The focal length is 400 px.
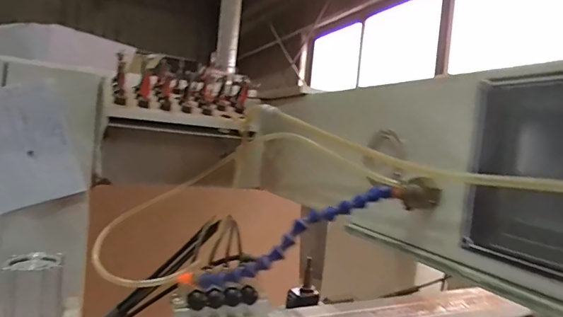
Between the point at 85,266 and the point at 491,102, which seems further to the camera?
the point at 85,266

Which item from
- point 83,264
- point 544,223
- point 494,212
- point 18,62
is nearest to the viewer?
point 544,223

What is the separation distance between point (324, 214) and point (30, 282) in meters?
0.362

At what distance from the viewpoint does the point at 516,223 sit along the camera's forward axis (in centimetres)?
33.9

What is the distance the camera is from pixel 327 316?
592 millimetres

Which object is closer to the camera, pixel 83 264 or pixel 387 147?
pixel 387 147

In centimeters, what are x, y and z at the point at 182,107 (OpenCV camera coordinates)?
(-16.6, -8.6, 66.0)

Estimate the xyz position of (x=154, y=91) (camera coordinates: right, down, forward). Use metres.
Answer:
(-0.223, -0.118, 0.696)

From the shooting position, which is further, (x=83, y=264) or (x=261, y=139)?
(x=83, y=264)

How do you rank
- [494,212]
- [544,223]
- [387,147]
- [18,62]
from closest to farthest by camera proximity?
[544,223]
[494,212]
[387,147]
[18,62]

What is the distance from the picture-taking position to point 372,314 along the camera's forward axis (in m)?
0.615

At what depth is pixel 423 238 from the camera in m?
0.445

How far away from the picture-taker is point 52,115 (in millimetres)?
655

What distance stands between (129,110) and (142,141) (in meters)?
0.088

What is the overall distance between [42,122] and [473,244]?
2.156 feet

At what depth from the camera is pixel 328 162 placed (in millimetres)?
711

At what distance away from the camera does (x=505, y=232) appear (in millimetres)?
346

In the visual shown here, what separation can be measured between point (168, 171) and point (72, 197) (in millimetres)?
179

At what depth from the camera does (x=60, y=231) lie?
719 mm

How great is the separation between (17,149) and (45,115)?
8.4 cm

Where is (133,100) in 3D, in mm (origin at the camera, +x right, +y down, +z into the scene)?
(-240, -95, 641)

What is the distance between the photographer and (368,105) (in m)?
0.574

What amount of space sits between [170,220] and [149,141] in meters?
0.255
